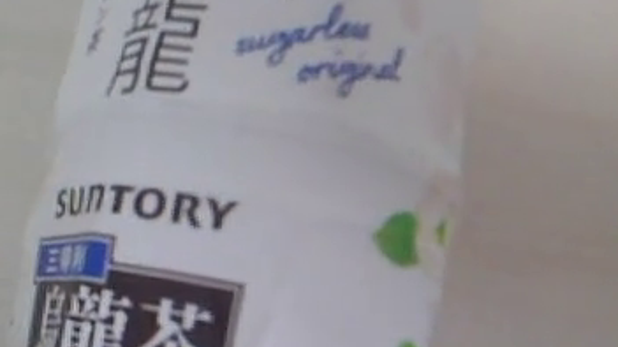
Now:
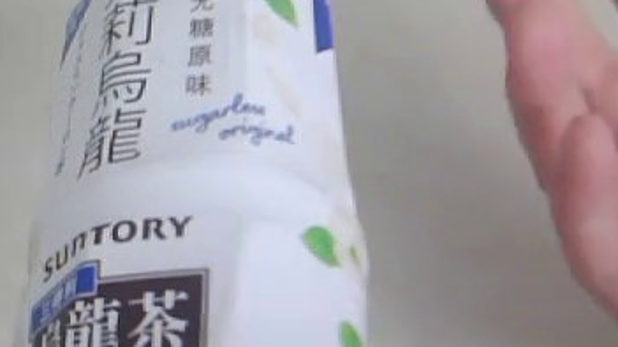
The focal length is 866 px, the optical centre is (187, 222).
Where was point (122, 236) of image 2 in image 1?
moved
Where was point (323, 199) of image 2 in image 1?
moved
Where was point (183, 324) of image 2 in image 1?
moved
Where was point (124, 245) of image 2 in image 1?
moved
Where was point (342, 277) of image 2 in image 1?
moved
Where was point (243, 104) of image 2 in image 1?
moved
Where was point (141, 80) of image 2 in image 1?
moved
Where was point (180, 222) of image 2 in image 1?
moved
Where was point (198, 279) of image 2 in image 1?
moved
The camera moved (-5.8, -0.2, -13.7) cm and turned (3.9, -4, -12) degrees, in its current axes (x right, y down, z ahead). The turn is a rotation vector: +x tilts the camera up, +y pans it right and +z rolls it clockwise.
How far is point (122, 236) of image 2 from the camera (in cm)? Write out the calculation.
Same point in image 1: it moved, so can't triangulate
Depth by eye ≈ 12.0 cm
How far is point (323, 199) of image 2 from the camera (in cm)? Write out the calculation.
Same point in image 1: it moved, so can't triangulate
Depth by eye ≈ 12.6 cm
